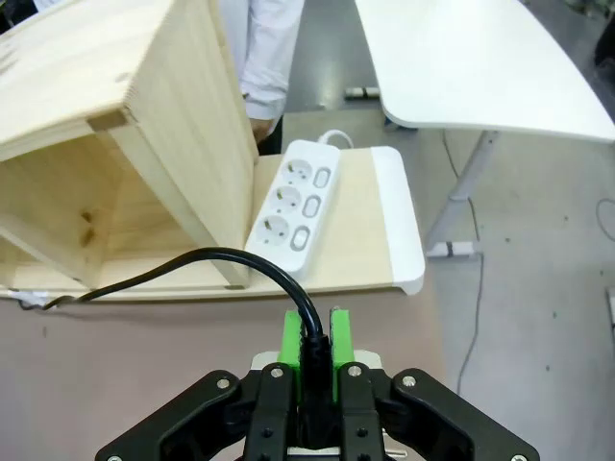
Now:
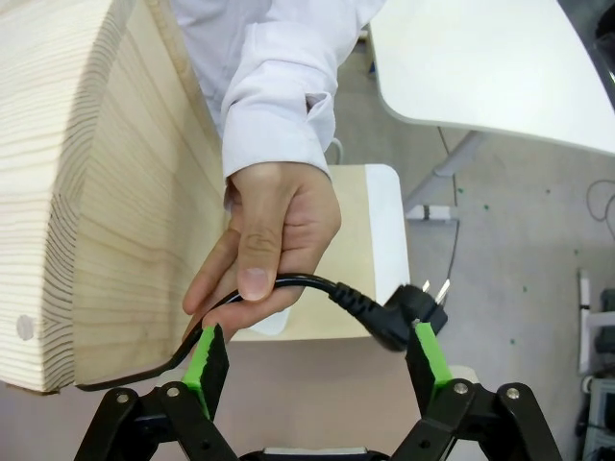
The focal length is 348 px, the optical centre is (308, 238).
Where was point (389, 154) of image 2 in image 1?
hidden
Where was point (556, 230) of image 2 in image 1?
[579, 254]
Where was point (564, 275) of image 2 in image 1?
[592, 296]
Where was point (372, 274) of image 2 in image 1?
[386, 228]
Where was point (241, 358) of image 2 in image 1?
[268, 321]
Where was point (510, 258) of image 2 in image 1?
[536, 286]
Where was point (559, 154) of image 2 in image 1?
[573, 181]
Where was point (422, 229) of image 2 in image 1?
[447, 265]
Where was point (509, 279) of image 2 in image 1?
[538, 307]
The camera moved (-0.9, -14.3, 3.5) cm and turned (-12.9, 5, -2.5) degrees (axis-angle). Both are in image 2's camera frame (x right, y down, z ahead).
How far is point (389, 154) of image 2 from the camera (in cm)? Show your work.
Match in image 1: hidden, so can't triangulate
Estimated depth ≈ 148.0 cm
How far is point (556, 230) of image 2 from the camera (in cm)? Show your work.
Match in image 1: (579, 254)
Lens distortion: too large to triangulate
Estimated depth ≈ 142.3 cm
